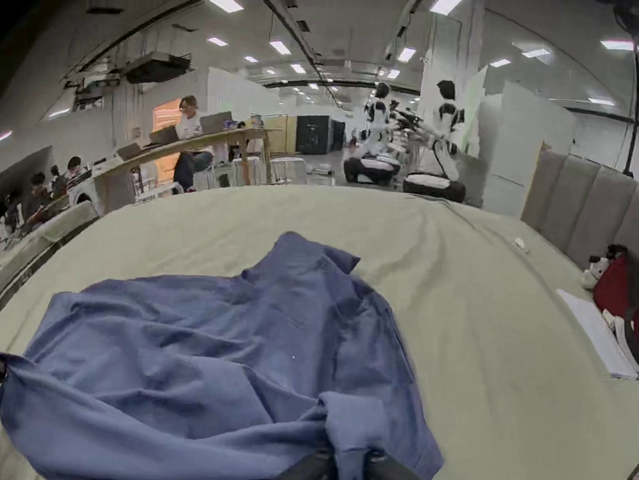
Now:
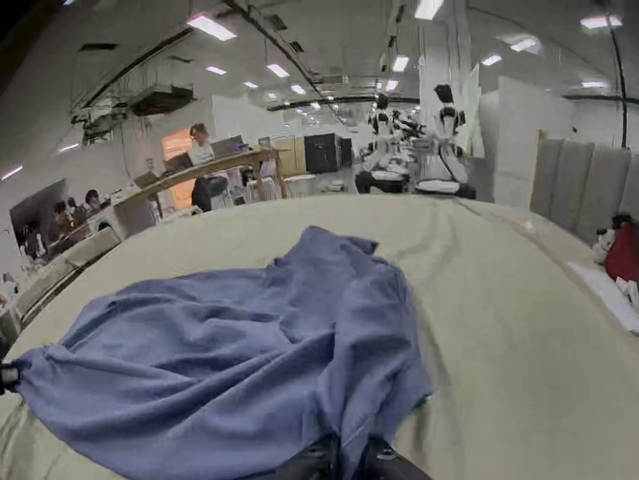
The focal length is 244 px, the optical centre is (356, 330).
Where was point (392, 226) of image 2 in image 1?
[376, 235]
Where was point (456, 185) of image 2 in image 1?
[446, 181]
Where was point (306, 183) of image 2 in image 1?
[293, 165]
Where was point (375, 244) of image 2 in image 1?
[355, 259]
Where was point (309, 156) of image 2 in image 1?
[300, 136]
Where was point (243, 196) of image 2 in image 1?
[227, 173]
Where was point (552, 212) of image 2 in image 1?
[544, 226]
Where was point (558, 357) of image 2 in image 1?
[534, 409]
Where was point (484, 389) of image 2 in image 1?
[456, 448]
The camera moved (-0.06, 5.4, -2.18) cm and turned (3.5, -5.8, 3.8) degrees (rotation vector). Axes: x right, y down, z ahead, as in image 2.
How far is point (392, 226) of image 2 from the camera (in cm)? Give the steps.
Match in image 1: (376, 235)
Lens distortion: too large to triangulate
Depth: about 50.3 cm
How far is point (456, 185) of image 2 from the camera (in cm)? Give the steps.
Match in image 1: (446, 181)
Lens distortion: too large to triangulate
Depth: about 228.8 cm
